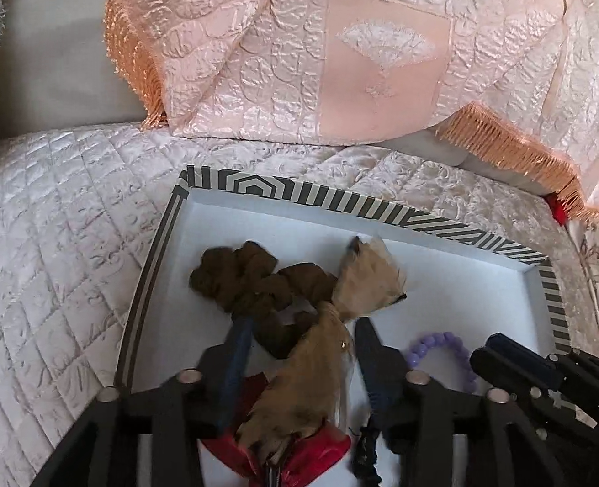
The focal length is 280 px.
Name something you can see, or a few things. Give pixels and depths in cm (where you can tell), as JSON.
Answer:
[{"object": "purple bead bracelet", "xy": [437, 342]}, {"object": "black hair tie", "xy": [369, 480]}, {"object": "brown scrunchie", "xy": [250, 288], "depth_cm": 13.7}, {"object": "peach fringed blanket", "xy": [351, 50], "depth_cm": 18.3}]

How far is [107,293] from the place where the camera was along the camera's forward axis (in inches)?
5.52

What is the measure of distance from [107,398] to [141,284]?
6.4 cm

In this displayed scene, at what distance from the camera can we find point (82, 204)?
0.17 meters

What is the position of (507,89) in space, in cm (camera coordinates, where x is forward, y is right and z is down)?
(18.6, 19.8, -15.2)

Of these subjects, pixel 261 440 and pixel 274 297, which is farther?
pixel 274 297

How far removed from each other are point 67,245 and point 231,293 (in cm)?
13.2

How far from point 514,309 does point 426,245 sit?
116mm

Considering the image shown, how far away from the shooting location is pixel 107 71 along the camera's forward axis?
0.19 m

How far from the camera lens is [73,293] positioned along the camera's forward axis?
5.28 inches

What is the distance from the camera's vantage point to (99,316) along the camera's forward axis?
132mm

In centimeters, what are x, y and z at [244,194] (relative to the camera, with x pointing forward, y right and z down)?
(17.4, -3.5, -3.1)

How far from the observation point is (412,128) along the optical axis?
232 millimetres

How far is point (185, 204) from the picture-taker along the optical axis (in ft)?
0.54

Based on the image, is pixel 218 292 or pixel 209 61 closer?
pixel 218 292

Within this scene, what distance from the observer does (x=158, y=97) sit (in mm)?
210

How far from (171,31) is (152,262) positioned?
174mm
